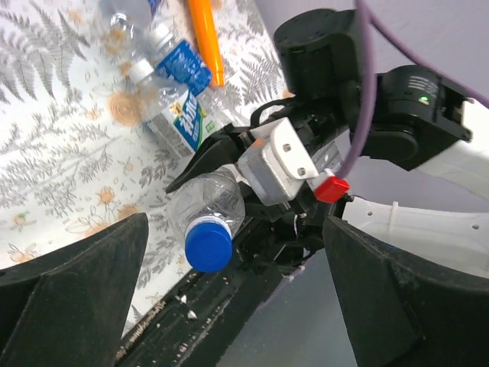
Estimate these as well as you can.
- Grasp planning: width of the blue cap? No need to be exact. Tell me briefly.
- roughly 29 millimetres
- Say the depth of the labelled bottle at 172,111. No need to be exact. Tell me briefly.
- 370 millimetres, roughly.
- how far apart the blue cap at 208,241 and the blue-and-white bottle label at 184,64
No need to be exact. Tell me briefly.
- roughly 292 millimetres
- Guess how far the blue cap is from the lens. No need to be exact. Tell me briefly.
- 185 millimetres.
